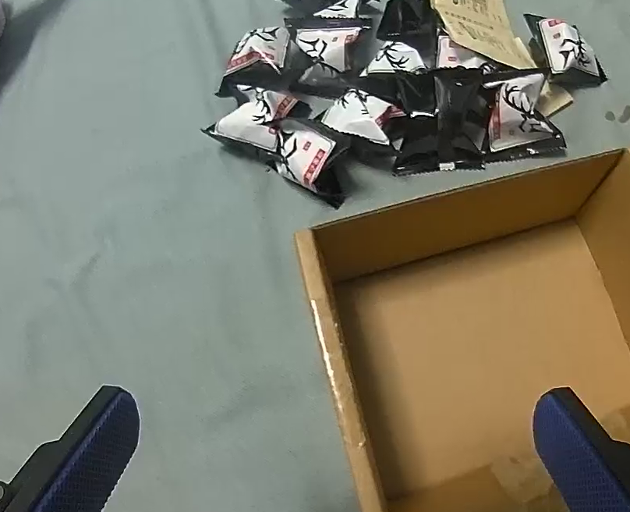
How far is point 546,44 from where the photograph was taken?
27.2 cm

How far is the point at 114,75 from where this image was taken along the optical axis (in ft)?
1.20

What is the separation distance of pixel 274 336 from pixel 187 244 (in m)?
0.08

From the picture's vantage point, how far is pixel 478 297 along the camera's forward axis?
255 mm

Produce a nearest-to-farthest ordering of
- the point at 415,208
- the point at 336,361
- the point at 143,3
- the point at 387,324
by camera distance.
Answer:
the point at 336,361 → the point at 415,208 → the point at 387,324 → the point at 143,3

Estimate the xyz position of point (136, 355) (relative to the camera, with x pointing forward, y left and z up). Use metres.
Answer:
(0.275, 0.108, -0.060)

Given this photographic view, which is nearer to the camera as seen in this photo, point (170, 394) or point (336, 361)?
point (336, 361)

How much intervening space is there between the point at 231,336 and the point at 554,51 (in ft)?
0.90

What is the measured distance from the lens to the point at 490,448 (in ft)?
0.74

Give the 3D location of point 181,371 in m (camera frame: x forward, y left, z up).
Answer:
(0.267, 0.078, -0.067)

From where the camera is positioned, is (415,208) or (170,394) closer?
(415,208)

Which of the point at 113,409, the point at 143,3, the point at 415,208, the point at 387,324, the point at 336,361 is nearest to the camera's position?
the point at 113,409

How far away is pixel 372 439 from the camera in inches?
9.36

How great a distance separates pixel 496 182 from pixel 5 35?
56.1cm

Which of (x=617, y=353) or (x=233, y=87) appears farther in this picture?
(x=233, y=87)

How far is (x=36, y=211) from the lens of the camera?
32.9 centimetres

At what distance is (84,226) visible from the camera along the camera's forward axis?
0.32 meters

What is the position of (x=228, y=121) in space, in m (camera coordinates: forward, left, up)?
(0.292, 0.055, 0.084)

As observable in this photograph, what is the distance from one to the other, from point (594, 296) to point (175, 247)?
255mm

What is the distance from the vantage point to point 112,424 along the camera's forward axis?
9.5cm

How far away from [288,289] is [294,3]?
0.21 m

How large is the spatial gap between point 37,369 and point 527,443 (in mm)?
308

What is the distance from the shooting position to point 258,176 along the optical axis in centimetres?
30.3
